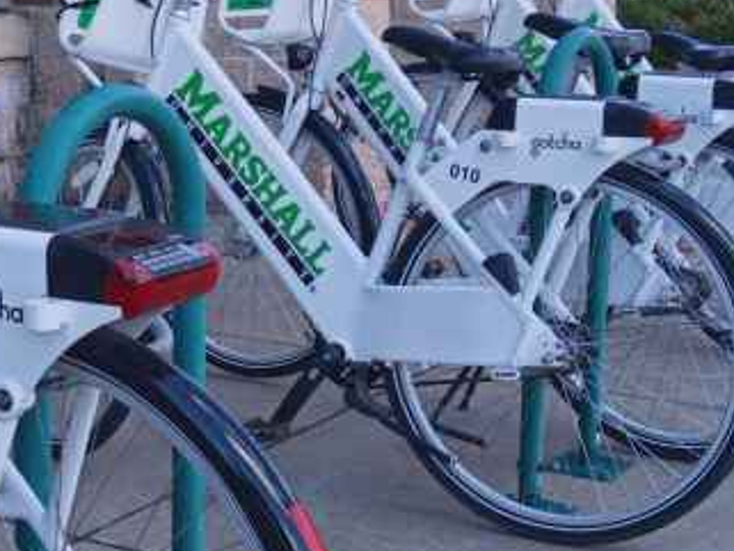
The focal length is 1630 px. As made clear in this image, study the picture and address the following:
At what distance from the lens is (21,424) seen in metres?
2.18

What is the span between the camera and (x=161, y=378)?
201 cm

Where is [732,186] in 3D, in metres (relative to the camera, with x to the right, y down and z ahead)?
(0.97, -0.24, 4.51)

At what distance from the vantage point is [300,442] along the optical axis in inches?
172

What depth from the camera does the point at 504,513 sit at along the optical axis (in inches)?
147

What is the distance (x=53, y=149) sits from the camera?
7.50 ft

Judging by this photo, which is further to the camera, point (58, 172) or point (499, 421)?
point (499, 421)

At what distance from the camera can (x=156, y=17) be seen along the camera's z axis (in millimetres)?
3994

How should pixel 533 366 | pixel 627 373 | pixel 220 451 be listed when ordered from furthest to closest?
pixel 627 373
pixel 533 366
pixel 220 451

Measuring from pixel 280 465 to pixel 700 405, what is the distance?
1127 mm

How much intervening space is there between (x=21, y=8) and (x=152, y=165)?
3.08 metres

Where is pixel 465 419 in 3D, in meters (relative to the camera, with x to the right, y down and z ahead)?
(0.27, 0.39, 4.53)

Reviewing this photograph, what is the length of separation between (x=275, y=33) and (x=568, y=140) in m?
1.39

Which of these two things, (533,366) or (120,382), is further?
(533,366)

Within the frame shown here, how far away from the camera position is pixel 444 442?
13.7 ft

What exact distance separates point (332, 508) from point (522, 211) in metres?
0.85

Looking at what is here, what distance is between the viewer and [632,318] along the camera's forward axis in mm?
4093

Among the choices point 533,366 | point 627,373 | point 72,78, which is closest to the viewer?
point 533,366

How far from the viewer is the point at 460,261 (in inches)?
146

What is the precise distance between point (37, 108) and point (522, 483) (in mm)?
3942

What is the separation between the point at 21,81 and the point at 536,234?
12.7ft

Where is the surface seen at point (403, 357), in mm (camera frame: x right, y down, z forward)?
(81, 186, 3727)
